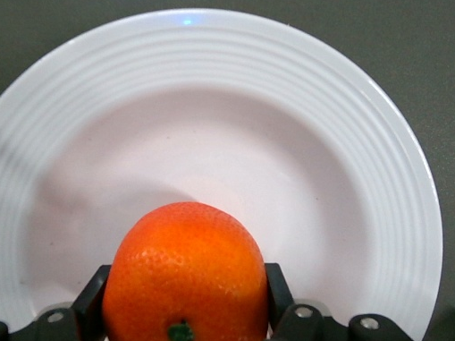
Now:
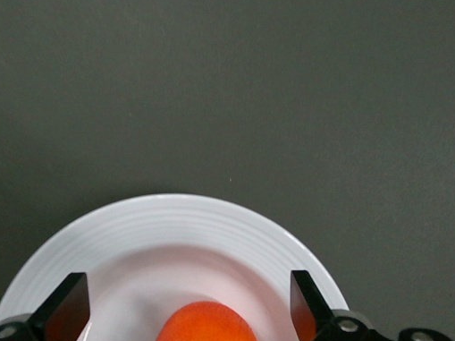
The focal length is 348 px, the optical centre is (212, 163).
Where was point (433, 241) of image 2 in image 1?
out of view
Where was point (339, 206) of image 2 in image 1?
[423, 72]
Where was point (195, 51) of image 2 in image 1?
out of view
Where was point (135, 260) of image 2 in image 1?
[155, 111]
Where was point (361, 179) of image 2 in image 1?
out of view
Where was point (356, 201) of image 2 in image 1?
[446, 69]
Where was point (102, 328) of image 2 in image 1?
[104, 201]
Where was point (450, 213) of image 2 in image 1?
out of view
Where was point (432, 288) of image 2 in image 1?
out of view
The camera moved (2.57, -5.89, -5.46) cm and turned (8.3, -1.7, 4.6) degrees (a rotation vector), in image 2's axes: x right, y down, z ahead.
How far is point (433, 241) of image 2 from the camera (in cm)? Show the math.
Match in image 1: out of view, so can't triangulate
Depth by eye ≈ 23.6 cm
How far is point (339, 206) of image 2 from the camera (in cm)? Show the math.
Match in image 1: (423, 72)
Lens distortion: small
Without the rotation = (423, 72) rotated by (-8.3, 1.7, -4.6) degrees = (425, 106)
Shift in y = 106 − 206 = -100 px
Pixels from centre = 106 − 163 = -57 px
Depth = (focal length × move down − pixels from centre × move ahead) ÷ shift = (348 × (-5.89) − (-57) × (-5.46)) ÷ (-100) = (-2049.72 − 311.22) ÷ (-100) = -2360.94 ÷ (-100) = 23.6 cm
